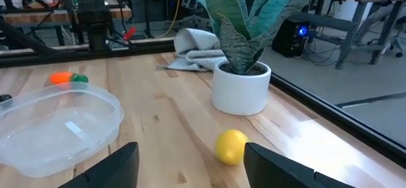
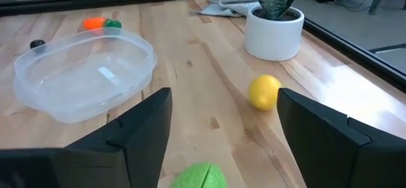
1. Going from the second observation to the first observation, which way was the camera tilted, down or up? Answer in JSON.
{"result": "up"}
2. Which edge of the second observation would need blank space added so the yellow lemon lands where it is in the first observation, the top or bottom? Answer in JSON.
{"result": "top"}
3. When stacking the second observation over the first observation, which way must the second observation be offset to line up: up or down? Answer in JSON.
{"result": "down"}
